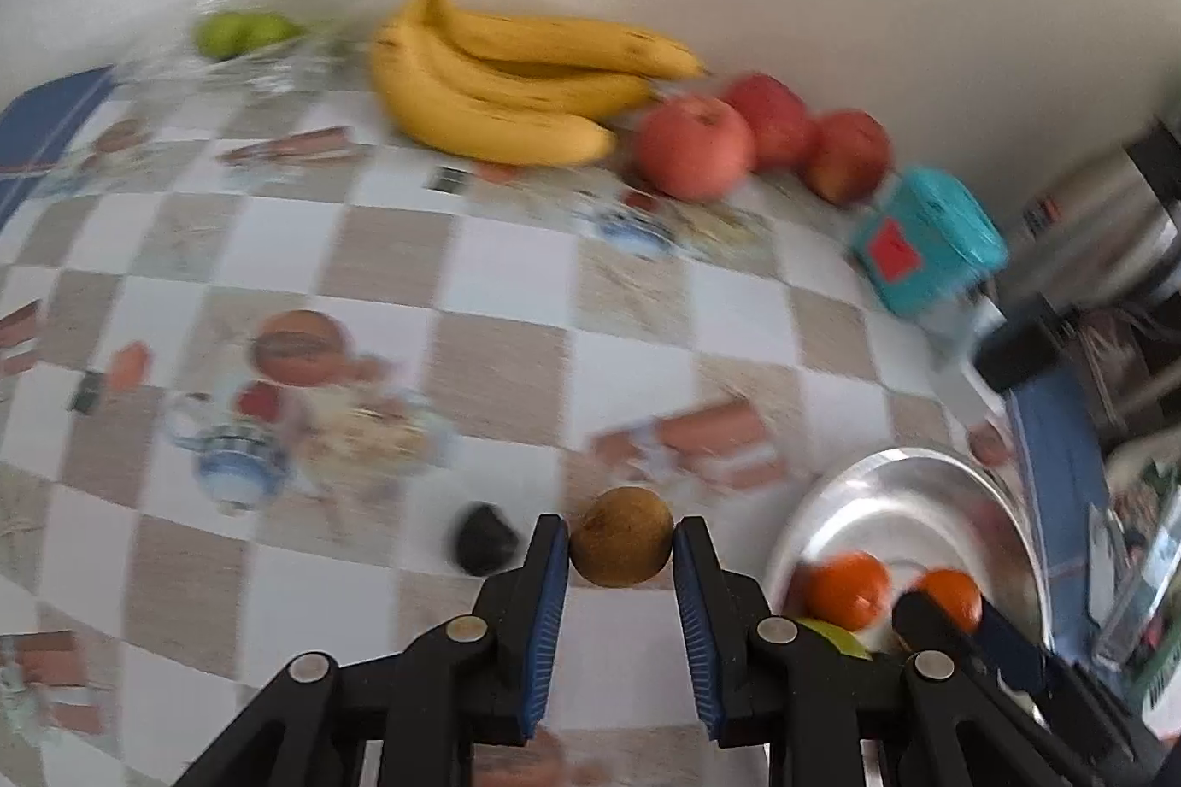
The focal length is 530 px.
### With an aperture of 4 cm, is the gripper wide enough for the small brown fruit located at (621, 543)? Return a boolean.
True

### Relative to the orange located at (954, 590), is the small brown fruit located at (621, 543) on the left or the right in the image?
left

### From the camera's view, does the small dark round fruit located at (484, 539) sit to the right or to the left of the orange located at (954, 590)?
left

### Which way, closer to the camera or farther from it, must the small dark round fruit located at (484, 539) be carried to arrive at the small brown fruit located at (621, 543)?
closer

